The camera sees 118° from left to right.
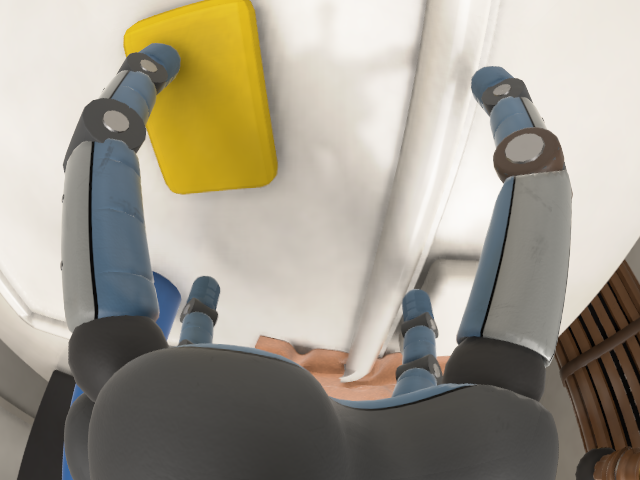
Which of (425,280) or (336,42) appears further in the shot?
(425,280)

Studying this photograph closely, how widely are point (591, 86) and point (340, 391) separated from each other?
532 millimetres

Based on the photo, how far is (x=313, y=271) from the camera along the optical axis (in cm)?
27.2

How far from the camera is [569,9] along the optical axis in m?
0.119

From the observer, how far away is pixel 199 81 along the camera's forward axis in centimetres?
14.1

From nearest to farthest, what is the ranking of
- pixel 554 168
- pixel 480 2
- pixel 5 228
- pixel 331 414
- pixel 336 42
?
1. pixel 331 414
2. pixel 554 168
3. pixel 480 2
4. pixel 336 42
5. pixel 5 228

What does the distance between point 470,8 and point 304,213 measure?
0.177 metres

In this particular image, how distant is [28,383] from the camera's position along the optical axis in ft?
2.877

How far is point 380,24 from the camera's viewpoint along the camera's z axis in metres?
0.141

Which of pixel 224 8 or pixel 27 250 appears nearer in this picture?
pixel 224 8

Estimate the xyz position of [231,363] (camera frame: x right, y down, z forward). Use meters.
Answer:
(-0.011, 0.015, 0.034)

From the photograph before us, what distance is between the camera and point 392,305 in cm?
27.1

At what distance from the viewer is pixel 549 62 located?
14.8cm

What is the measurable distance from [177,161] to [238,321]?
0.210m

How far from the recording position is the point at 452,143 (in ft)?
0.559

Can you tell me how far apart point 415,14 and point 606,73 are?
0.170 m

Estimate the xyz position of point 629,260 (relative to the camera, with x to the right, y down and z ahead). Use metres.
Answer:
(1.824, 0.121, 1.170)

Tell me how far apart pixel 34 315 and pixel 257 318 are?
1.445ft

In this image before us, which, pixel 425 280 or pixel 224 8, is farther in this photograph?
pixel 425 280

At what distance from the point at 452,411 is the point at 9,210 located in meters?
0.426

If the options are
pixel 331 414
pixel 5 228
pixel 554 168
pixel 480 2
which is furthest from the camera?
pixel 5 228

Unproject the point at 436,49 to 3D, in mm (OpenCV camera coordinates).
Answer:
(63, -102, 137)

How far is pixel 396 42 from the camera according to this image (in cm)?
14.8
